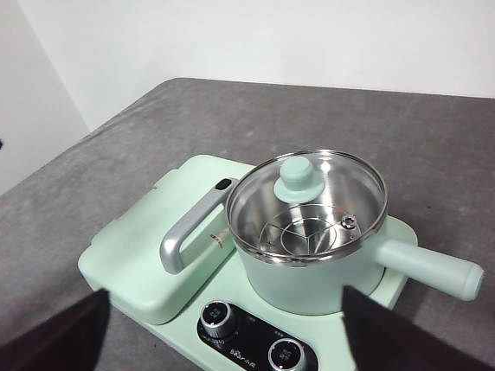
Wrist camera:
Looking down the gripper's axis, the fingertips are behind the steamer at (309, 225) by 26 centimetres.
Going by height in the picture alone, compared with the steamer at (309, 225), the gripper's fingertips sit lower.
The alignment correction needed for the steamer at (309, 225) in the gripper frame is 8 centimetres to the right and 9 centimetres down.
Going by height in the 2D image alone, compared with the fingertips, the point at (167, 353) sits lower.
